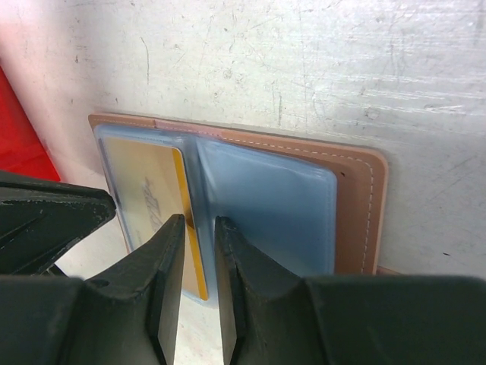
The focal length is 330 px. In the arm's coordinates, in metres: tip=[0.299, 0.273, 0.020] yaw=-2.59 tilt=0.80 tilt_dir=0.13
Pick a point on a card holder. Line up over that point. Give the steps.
Card holder: at (267, 189)
Where the gripper would land: (198, 222)
Offset right in the picture ≈ 0.031 m
Offset up in the picture ≈ 0.029 m
Picture right, in the arm's axes = (cos(yaw), sin(yaw)) = (cos(-2.59), sin(-2.59)) = (-0.852, -0.524)
Picture up, in the arm's axes = (-sin(yaw), cos(yaw)) = (0.524, -0.852)
Move = offset right · picture right + offset up · picture up = 0.031 · (-0.852, -0.524) + 0.029 · (0.524, -0.852) = (-0.011, -0.041) m
New position = tip + move = (0.299, 0.273) + (-0.011, -0.041) = (0.288, 0.232) m
Distance to move = √((-0.011)² + (-0.041)²) = 0.042 m
Lined up before moving (within 0.02 m)? 0.042 ≥ 0.02, so no
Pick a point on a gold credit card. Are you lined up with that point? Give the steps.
Gold credit card: at (146, 165)
Where the gripper would land: (198, 222)
Offset right in the picture ≈ -0.036 m
Offset up in the picture ≈ 0.014 m
Picture right, in the arm's axes = (cos(yaw), sin(yaw)) = (cos(-2.59), sin(-2.59)) = (-0.852, -0.524)
Picture up, in the arm's axes = (-sin(yaw), cos(yaw)) = (0.524, -0.852)
Move = offset right · picture right + offset up · picture up = -0.036 · (-0.852, -0.524) + 0.014 · (0.524, -0.852) = (0.038, 0.007) m
New position = tip + move = (0.299, 0.273) + (0.038, 0.007) = (0.337, 0.280) m
Distance to move = √(0.038² + 0.007²) = 0.039 m
Lined up (within 0.02 m)? 0.039 ≥ 0.02, so no
